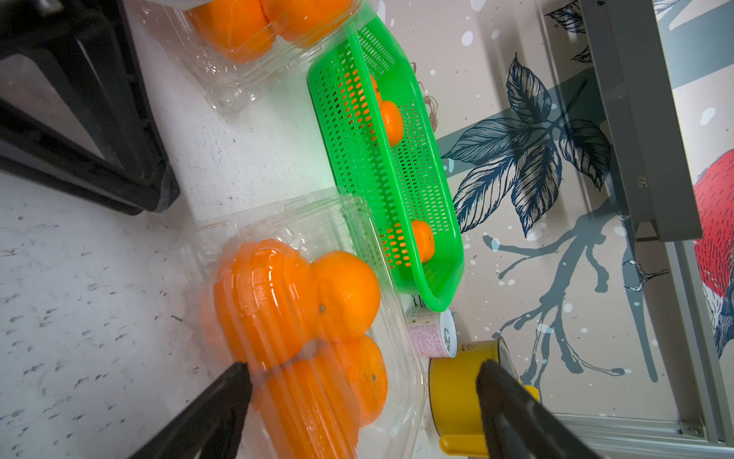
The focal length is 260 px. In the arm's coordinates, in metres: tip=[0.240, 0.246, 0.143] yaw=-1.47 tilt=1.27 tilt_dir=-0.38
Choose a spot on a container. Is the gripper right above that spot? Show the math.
Container: at (233, 61)
Where the gripper would land: (188, 379)
Offset right in the picture: about -0.057 m (as if seen from straight overhead; perspective puts the point's pixel right of the landing spot)
Offset up in the picture: about 0.203 m
Picture right, in the arm's axes = (cos(yaw), sin(yaw)) = (cos(-1.47), sin(-1.47)) = (0.101, -0.995)
Picture up, in the arm's axes = (-sin(yaw), cos(yaw)) = (0.995, 0.101)
Move = offset right * picture right + offset up * picture up = -0.057 * (0.101, -0.995) + 0.203 * (0.995, 0.101) = (0.196, 0.077) m
Goal = tip + move = (0.240, 0.246) + (0.196, 0.077) = (0.436, 0.323) m
Length of the move = sqrt(0.196^2 + 0.077^2) = 0.211 m
Lined up (within 0.02 m)? 0.211 >= 0.02, so no
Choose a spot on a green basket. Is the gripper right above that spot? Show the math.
Green basket: at (378, 180)
Where the gripper would land: (188, 379)
Offset right in the picture: about 0.111 m
Offset up in the picture: about 0.194 m
Picture right, in the arm's axes = (cos(yaw), sin(yaw)) = (cos(-1.47), sin(-1.47)) = (0.101, -0.995)
Picture up, in the arm's axes = (-sin(yaw), cos(yaw)) = (0.995, 0.101)
Move = offset right * picture right + offset up * picture up = 0.111 * (0.101, -0.995) + 0.194 * (0.995, 0.101) = (0.204, -0.091) m
Goal = tip + move = (0.240, 0.246) + (0.204, -0.091) = (0.444, 0.155) m
Length of the move = sqrt(0.204^2 + (-0.091)^2) = 0.223 m
Lined up (within 0.02 m)? 0.223 >= 0.02, so no
